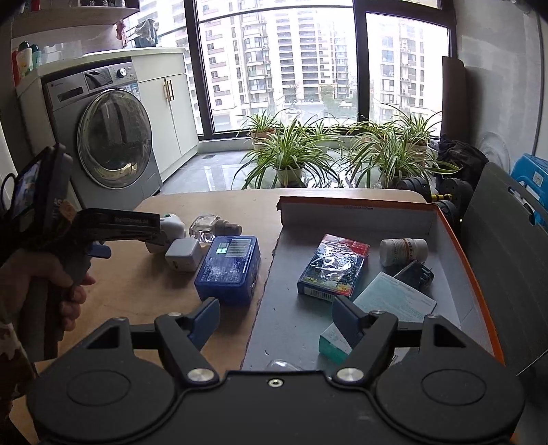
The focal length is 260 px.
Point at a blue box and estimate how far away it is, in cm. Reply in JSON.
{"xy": [228, 269], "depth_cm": 27.4}
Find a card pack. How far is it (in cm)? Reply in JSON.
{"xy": [334, 267], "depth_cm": 27.6}
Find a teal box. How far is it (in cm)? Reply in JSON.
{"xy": [394, 305], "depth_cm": 21.3}
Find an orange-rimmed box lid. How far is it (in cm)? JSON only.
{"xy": [456, 246], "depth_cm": 24.9}
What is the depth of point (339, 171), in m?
1.180
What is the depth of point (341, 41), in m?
1.319
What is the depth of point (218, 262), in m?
0.284
